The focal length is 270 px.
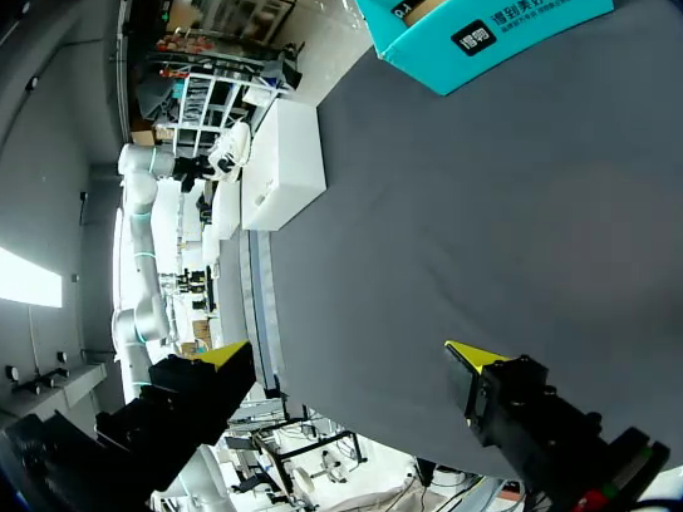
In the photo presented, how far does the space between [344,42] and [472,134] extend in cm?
252.8

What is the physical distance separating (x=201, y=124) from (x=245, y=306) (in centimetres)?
334.3

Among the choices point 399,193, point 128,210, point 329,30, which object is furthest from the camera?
point 329,30

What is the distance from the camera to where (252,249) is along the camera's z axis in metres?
1.354

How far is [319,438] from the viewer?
186.2 cm

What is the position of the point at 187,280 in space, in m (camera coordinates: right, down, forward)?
(-1.066, 0.174, 1.602)

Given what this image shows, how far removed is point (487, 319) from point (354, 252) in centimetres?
33.9

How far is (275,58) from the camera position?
9.546 feet

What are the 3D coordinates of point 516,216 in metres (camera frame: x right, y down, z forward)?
(0.239, -0.053, 0.301)

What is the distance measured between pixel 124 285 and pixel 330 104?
474.2 cm

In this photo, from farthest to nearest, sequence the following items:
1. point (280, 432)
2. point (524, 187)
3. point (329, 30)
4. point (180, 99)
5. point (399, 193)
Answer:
point (280, 432) > point (180, 99) > point (329, 30) > point (399, 193) > point (524, 187)

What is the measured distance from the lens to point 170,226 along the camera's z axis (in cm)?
398.2

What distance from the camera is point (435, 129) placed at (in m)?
0.406

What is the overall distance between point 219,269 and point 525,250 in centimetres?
252.1

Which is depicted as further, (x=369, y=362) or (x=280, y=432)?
(x=280, y=432)

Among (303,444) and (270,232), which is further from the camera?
(303,444)

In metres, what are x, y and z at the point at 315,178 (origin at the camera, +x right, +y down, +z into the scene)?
(-0.070, -0.207, 0.685)

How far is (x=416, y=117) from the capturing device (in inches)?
17.29

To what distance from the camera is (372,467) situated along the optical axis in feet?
5.495

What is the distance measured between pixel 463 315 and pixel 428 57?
39.9 cm

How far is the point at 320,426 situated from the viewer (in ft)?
5.889

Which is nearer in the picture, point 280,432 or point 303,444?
point 303,444

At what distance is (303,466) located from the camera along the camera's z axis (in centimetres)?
284.7
